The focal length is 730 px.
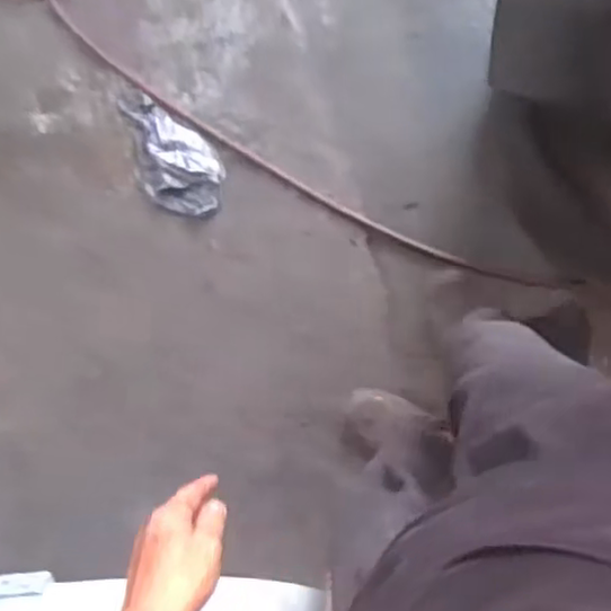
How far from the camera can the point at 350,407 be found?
4.231 ft

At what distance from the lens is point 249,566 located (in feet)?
4.097

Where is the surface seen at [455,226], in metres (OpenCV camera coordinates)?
(0.265, -0.135, 1.265)

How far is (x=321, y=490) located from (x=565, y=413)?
801 mm

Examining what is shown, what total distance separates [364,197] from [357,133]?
0.370 ft

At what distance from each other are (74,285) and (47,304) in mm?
53

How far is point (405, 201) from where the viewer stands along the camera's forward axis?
1.282 m

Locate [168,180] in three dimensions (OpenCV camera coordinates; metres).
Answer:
(-0.222, -0.207, 1.349)

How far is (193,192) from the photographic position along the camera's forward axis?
4.425ft

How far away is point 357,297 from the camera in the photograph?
1.290 metres

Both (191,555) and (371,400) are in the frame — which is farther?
(371,400)

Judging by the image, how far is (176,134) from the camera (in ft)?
4.434

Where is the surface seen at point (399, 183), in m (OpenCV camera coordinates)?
(0.169, -0.207, 1.283)

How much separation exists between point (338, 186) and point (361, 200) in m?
0.046

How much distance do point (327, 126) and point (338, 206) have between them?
144 millimetres

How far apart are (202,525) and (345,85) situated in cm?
94.0

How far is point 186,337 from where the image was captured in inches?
51.50

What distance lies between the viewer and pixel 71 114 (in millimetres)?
1372

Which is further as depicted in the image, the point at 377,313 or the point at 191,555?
the point at 377,313

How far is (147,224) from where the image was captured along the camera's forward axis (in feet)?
4.441
